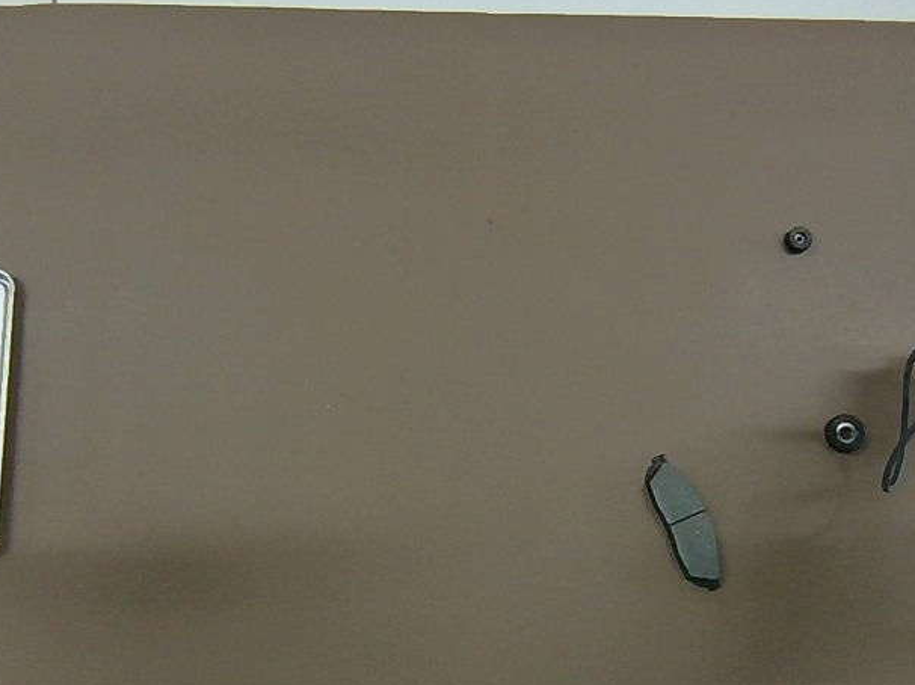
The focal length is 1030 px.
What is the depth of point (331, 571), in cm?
86.1
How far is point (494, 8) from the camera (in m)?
0.93
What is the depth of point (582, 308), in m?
0.89
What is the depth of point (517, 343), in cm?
89.1
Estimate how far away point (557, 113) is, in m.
0.92
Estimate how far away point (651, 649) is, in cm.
85.8
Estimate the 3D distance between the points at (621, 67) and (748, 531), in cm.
42.5
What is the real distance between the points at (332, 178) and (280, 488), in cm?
27.3
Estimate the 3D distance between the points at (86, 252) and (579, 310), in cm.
42.7
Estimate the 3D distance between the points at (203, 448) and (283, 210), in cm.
21.8
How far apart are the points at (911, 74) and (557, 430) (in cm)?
45.2
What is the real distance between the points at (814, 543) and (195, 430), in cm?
53.1
